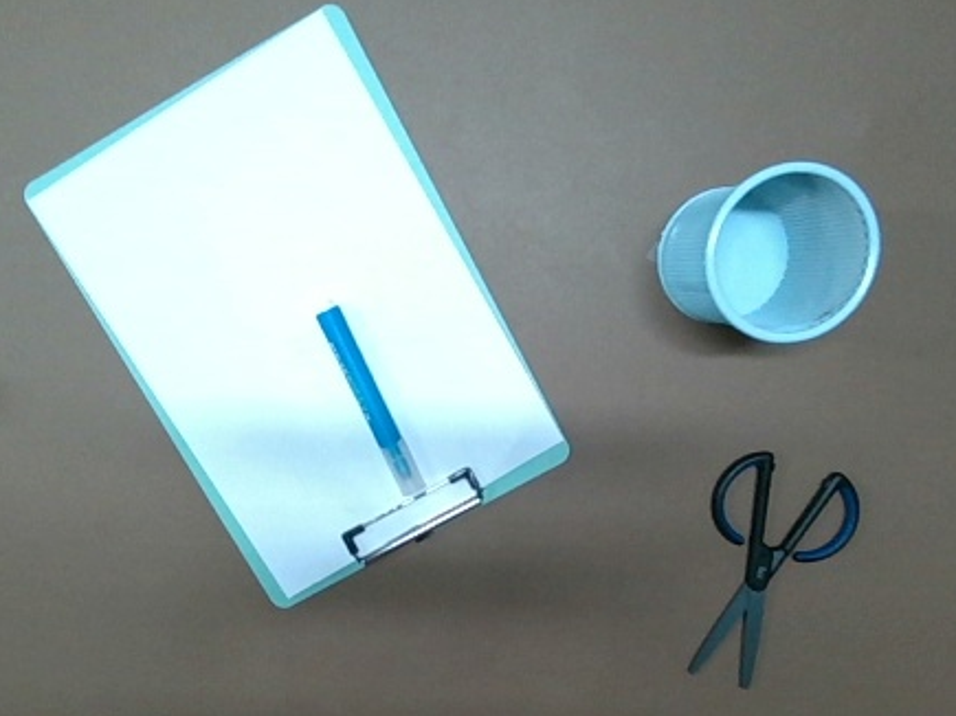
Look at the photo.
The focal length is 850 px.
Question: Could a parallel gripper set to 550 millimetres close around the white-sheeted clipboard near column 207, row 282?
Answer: yes

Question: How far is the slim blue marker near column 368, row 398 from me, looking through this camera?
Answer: approx. 531 millimetres

